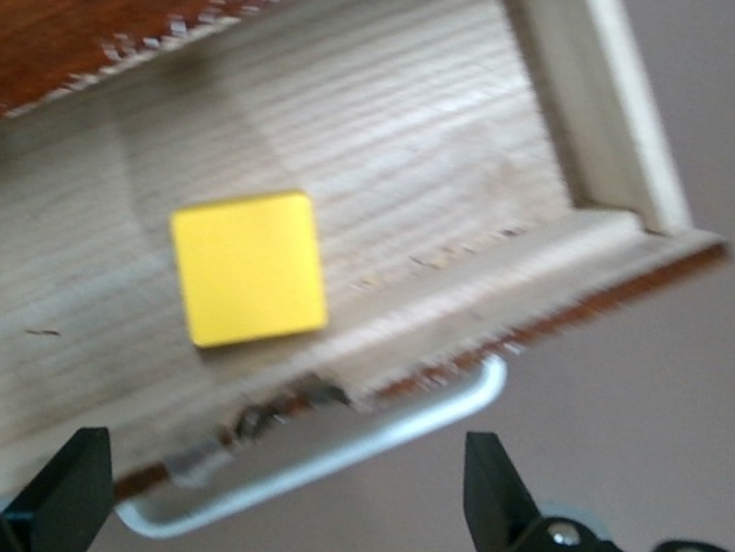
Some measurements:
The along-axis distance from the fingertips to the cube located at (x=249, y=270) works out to 6cm.
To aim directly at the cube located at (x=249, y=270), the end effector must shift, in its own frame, up.
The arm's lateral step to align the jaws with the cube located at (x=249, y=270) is 2cm to the left.
